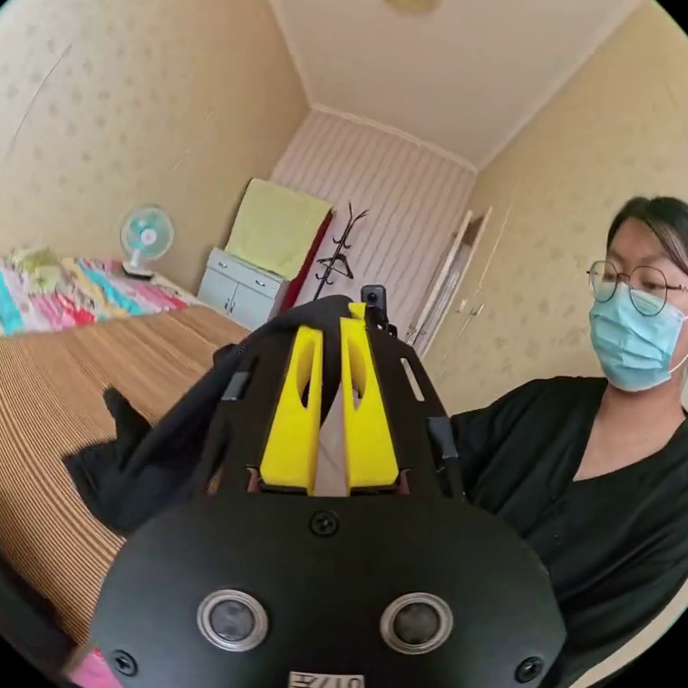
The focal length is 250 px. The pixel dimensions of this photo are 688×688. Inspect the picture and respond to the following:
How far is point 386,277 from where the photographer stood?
2.682 meters

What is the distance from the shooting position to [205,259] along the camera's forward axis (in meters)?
2.256

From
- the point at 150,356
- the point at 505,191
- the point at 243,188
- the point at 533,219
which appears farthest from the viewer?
the point at 243,188

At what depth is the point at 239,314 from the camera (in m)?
2.357

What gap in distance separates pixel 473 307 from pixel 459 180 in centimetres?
199.3

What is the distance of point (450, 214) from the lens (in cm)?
250.1

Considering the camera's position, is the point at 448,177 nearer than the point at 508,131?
No

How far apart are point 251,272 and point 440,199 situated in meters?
2.211

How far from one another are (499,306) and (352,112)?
9.280 feet

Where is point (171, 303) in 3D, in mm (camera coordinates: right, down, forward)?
(-954, -212, 1203)

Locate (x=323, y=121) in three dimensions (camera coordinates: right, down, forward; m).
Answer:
(-0.237, -2.668, 2.324)

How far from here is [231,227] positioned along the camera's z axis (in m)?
2.389

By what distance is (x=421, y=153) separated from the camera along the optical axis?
7.809 feet

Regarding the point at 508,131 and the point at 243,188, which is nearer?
the point at 508,131

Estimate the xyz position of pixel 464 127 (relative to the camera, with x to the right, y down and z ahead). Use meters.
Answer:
(1.222, -2.108, 1.775)

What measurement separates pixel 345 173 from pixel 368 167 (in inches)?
10.74

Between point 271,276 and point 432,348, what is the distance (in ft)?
5.202

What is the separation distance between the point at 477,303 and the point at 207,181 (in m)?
2.295

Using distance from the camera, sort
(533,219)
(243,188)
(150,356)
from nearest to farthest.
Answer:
1. (150,356)
2. (533,219)
3. (243,188)

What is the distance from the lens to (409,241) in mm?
2591

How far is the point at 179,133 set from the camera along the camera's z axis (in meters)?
1.139

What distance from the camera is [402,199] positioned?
2.502 metres
